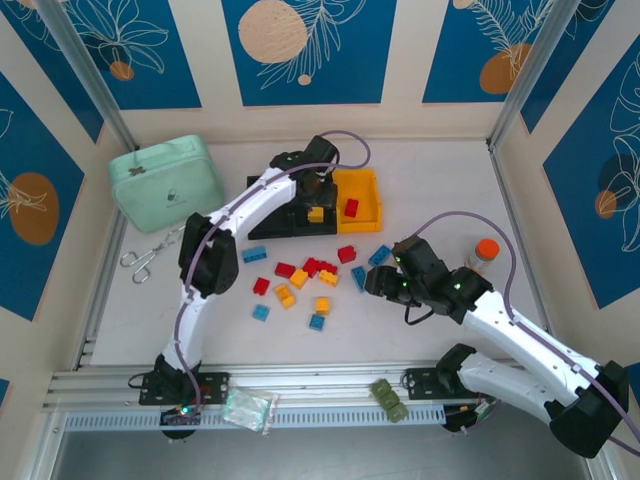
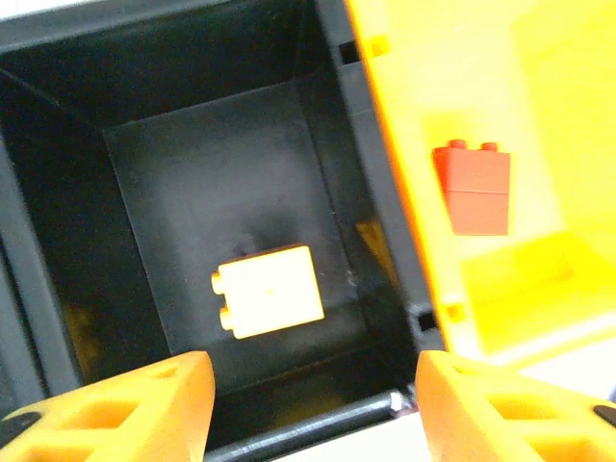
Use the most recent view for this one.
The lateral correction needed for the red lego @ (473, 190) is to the right.
